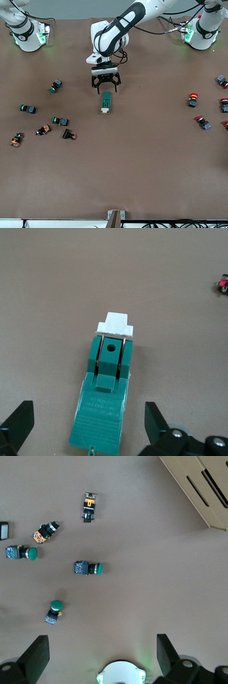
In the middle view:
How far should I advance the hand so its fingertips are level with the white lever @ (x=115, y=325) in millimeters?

~44 millimetres

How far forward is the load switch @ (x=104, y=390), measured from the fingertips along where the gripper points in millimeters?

~17 millimetres

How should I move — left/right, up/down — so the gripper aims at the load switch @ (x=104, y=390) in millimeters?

right by 13 millimetres, then up by 14 millimetres

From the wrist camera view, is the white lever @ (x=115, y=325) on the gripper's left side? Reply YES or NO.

NO

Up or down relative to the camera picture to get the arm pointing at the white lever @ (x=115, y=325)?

up

